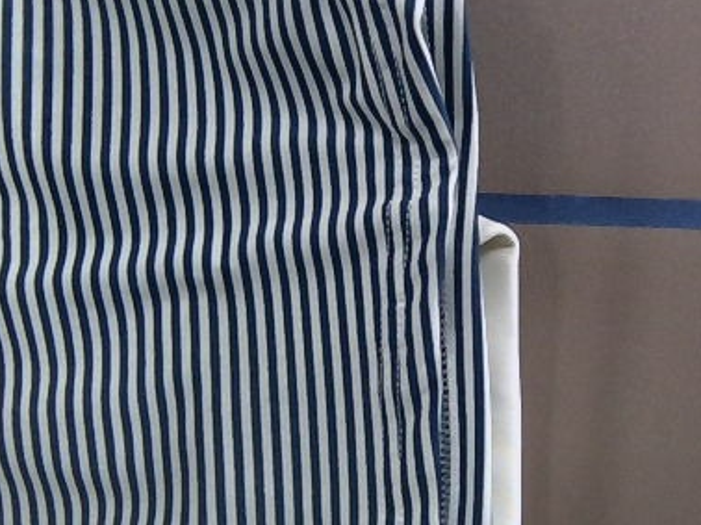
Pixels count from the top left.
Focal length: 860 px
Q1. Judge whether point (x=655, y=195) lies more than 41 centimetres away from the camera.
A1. nope

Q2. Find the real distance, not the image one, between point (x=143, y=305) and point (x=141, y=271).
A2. about 1.1 centimetres

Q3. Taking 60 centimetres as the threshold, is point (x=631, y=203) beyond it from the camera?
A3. nope

